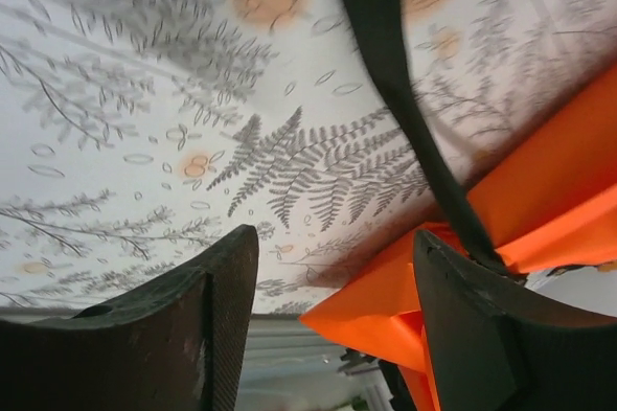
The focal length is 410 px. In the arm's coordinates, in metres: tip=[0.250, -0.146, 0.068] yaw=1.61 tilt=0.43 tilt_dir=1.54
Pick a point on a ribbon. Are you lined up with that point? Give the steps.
Ribbon: pixel (381, 46)
Where the gripper would land: (280, 130)
Gap right in the image ≈ 0.045 m
Gap up in the image ≈ 0.033 m
Image right, in the arm's axes = (cos(yaw), sin(yaw)) = (cos(1.61), sin(1.61)) = (-0.039, 0.999)
Image up, in the arm's axes = (-sin(yaw), cos(yaw)) = (-0.999, -0.039)
Move = gap right · image right + gap up · image up = 0.045 · (-0.039, 0.999) + 0.033 · (-0.999, -0.039) = (-0.035, 0.044) m
Target = tip + move = (0.250, -0.146) + (-0.035, 0.044) = (0.215, -0.102) m
Length of the move = √((-0.035)² + 0.044²) = 0.056 m
Lined up (within 0.02 m)? 0.056 ≥ 0.02, so no
